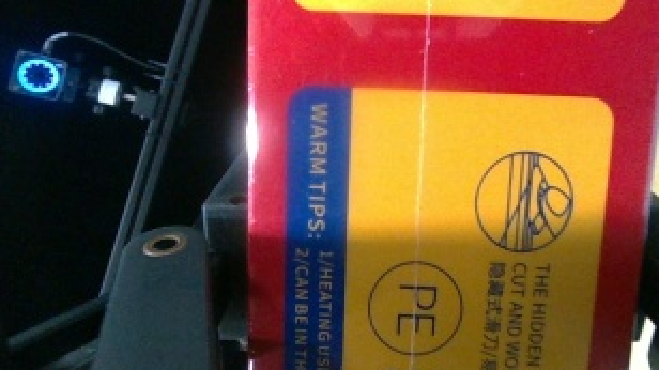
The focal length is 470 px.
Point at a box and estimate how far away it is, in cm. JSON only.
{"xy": [456, 26], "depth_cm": 6.4}
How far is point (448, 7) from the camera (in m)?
0.06
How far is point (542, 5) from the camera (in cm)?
6.3
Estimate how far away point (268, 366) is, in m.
0.07
